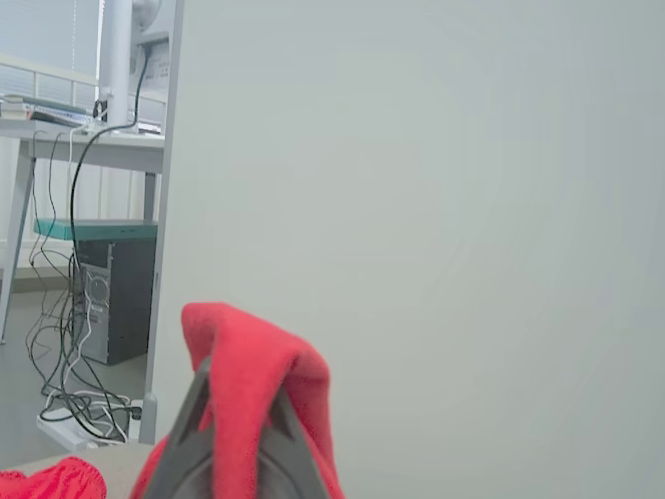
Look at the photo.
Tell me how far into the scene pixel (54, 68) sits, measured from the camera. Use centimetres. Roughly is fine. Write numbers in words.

Two hundred nine centimetres.

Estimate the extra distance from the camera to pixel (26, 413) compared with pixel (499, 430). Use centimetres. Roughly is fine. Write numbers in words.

Sixty-five centimetres.

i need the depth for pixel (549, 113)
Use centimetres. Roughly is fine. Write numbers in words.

Fifty-eight centimetres.

